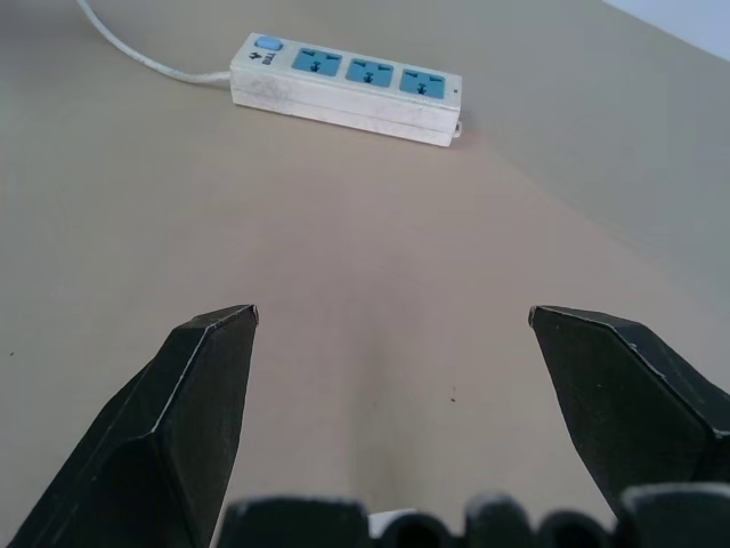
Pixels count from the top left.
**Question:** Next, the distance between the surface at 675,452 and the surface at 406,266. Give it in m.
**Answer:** 0.223 m

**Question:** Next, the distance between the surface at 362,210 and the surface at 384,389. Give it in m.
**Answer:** 0.128 m

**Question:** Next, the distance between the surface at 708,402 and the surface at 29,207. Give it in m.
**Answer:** 0.324 m

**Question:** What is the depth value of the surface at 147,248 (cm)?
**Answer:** 26.0 cm

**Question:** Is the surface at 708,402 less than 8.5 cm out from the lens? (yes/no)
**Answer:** Yes

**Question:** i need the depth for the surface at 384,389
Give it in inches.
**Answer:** 9.1 in

